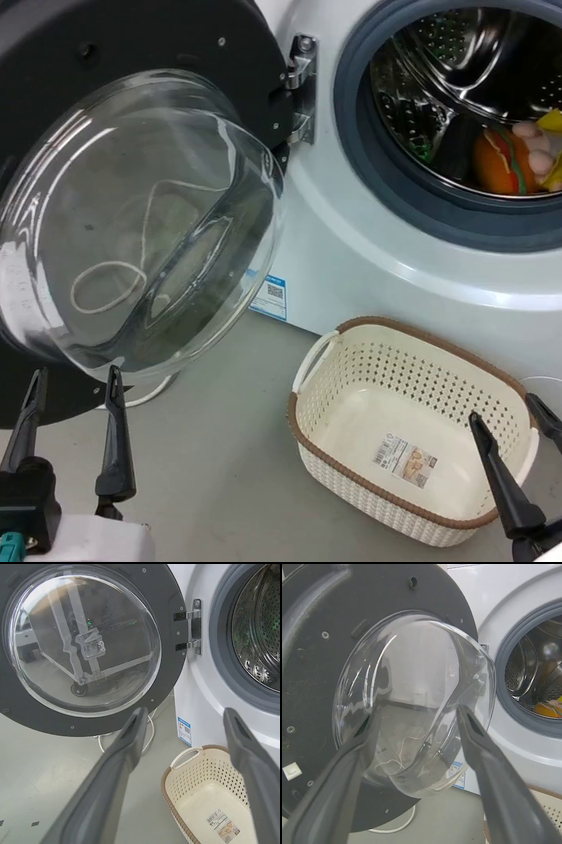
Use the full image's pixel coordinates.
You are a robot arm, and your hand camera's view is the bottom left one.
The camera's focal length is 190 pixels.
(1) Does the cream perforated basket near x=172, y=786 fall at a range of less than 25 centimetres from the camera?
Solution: No
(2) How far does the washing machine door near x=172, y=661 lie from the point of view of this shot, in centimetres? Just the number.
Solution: 49.5
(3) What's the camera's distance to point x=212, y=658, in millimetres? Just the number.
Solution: 487
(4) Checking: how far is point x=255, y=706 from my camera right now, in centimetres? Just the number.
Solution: 43.1
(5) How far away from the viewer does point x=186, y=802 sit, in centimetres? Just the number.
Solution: 58.0
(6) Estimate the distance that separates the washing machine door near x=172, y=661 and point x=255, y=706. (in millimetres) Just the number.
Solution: 241
